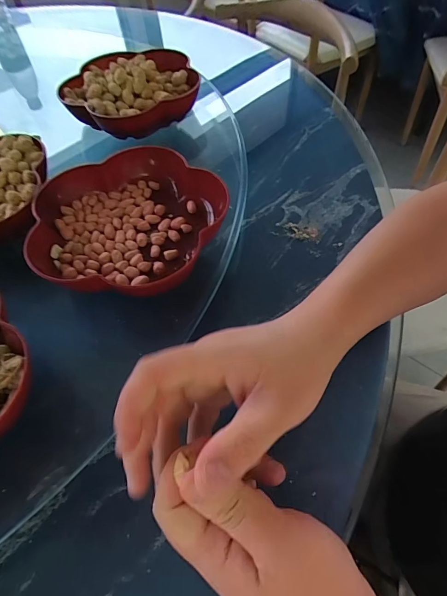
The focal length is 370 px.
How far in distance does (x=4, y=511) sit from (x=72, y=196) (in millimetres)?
284

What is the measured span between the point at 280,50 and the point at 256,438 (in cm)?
178.0

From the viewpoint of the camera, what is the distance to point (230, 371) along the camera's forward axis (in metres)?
0.208

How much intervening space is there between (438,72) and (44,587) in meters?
1.848

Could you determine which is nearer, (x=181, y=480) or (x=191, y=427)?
(x=181, y=480)

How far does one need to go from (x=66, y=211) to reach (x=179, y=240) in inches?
4.83

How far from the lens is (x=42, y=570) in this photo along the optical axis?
248 mm

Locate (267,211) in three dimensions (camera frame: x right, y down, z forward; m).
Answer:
(0.052, -0.103, 0.434)

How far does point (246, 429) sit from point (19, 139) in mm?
391

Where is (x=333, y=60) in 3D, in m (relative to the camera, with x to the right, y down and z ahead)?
(0.409, -0.887, 1.365)

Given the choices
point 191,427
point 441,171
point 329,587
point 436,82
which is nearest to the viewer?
point 329,587

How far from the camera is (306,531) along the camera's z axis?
182 mm

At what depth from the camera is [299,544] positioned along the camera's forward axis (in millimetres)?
177

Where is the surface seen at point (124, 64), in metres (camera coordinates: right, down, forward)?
(-0.135, -0.319, 0.501)

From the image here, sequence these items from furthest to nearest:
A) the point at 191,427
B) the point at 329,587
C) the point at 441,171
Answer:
the point at 441,171, the point at 191,427, the point at 329,587

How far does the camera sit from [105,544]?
254 millimetres

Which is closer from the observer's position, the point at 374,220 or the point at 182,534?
the point at 182,534

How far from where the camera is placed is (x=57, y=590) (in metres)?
0.241

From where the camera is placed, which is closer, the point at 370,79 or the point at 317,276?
the point at 317,276

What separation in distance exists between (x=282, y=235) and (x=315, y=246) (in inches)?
1.51

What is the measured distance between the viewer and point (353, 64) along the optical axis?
79.0 cm

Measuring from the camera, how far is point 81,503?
27.0cm

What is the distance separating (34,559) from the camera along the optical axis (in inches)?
9.90
